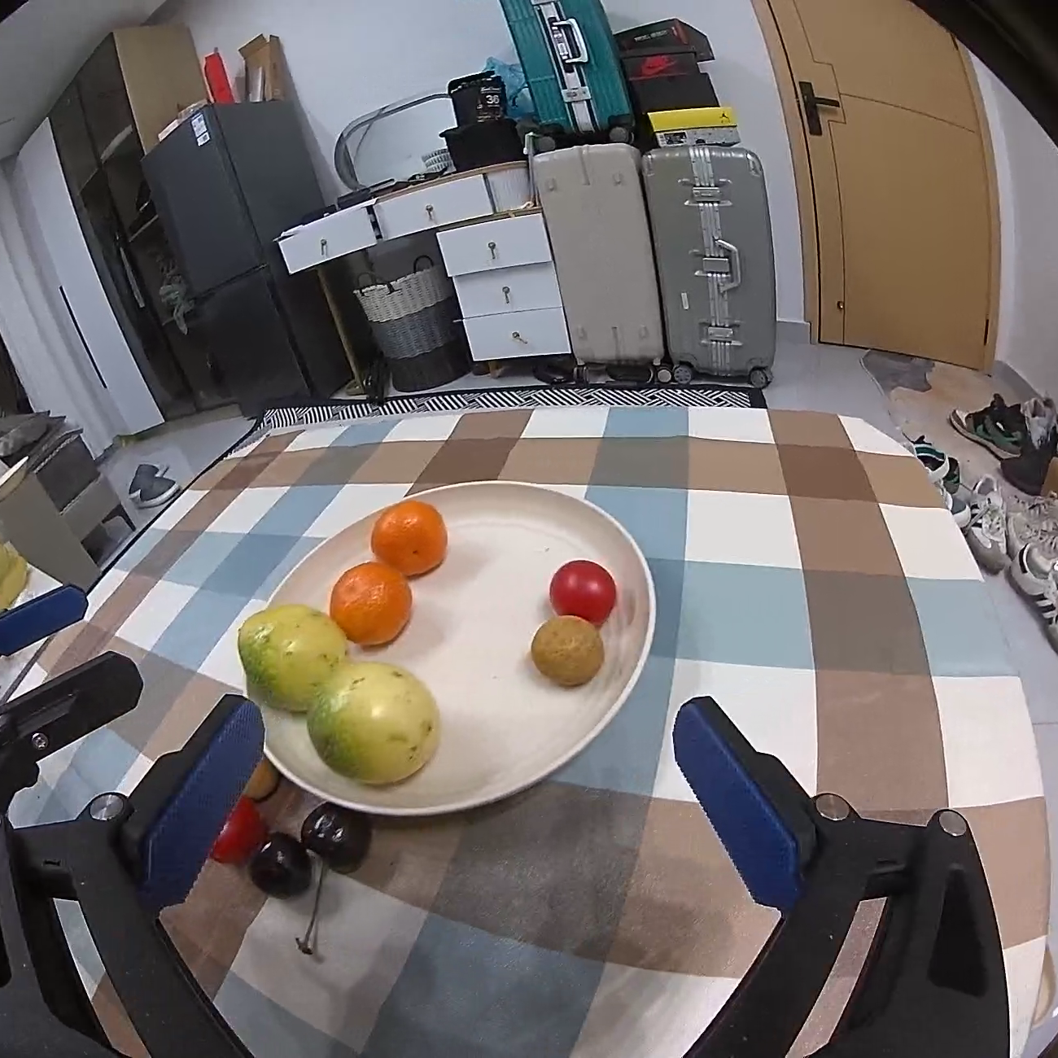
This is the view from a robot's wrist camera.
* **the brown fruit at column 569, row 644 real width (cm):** 3
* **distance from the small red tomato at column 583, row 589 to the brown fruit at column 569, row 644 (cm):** 3
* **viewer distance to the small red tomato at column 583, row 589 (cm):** 21
